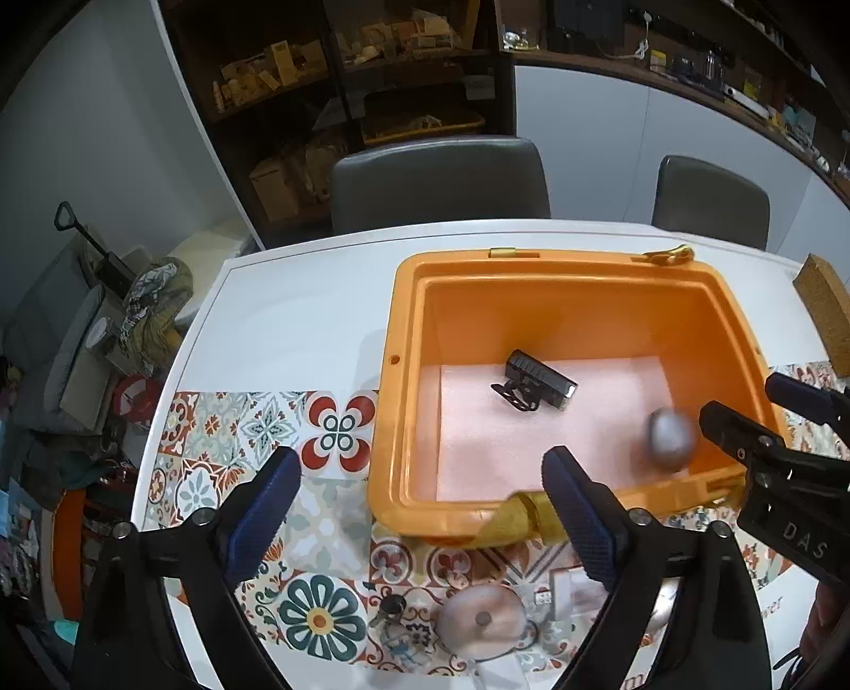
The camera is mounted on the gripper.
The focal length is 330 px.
> For the case at <671, 438> to be deleted by the crop, which half of the frame should be trimmed off, left or right?
Right.
> To hold on to the case at <671, 438> with a single half-width crop, which side should I cut away, right or left?
Left.
